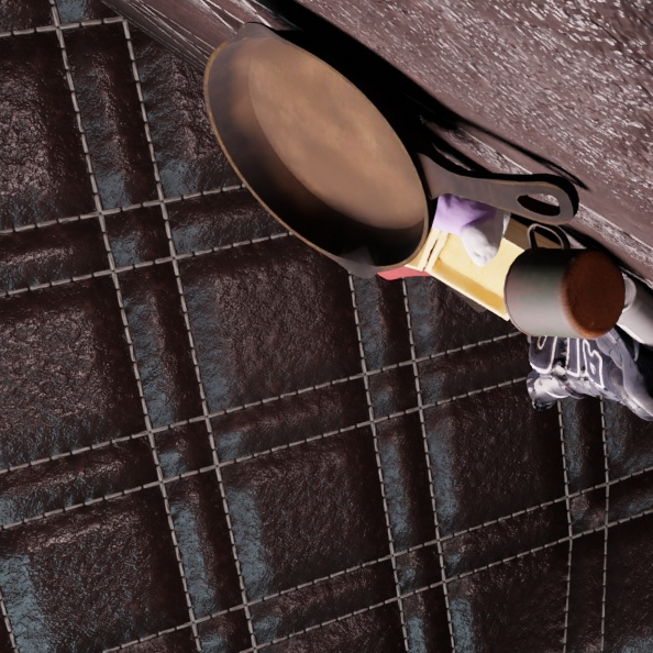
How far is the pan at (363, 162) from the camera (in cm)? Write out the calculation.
Opposite edges: (221, 44), (569, 221)
Real span: about 30.4 cm
Span in the image = sqrt((569 - 221)^2 + (221 - 44)^2) = 390 px
Focal length: about 1010 px
Depth = focal length * real span / span in the image = 1010 * 30.4 / 390 = 78.7 cm
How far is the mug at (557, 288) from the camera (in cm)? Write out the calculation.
Opposite edges: (503, 283), (625, 282)
Real span: about 11.1 cm
Span in the image = sqrt((625 - 503)^2 + (283 - 282)^2) = 122 px
Depth = focal length * real span / span in the image = 1010 * 11.1 / 122 = 91.9 cm
